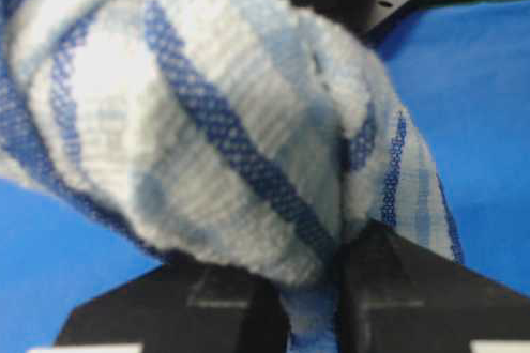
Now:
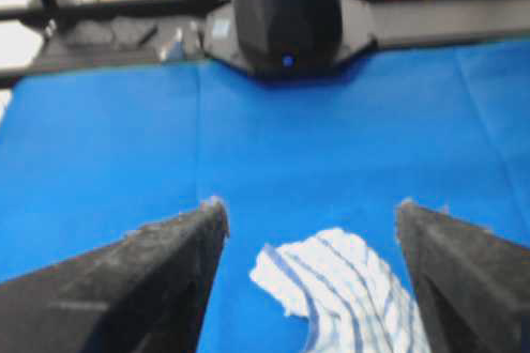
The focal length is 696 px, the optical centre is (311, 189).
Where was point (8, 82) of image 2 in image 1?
out of view
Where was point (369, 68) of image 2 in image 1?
[420, 32]
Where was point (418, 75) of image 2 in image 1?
[491, 40]
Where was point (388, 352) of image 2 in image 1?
out of view
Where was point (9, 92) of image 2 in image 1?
out of view
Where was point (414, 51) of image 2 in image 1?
[483, 3]
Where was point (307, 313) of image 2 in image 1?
out of view
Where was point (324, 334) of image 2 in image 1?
out of view
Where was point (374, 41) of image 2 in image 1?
out of view
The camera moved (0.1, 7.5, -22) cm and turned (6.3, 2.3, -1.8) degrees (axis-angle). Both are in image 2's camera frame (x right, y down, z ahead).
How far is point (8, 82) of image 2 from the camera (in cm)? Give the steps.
Same point in image 1: out of view, so can't triangulate
Depth by eye ≈ 80.0 cm
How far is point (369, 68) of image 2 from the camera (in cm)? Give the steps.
Same point in image 1: (420, 32)
Lens distortion: small
With the camera's turn undone = (420, 32) rotated by (-6.3, -2.3, 1.8) degrees = (393, 114)
Parallax in y = 114 - 68 = 46 px
Pixels from centre = 114 - 189 = -75 px
Depth = (focal length × move down - pixels from centre × move ahead) / parallax = (696 × 7.5 - (-75) × (-22)) / 46 = (5220 - 1650) / 46 = 3570 / 46 = 77.6 cm
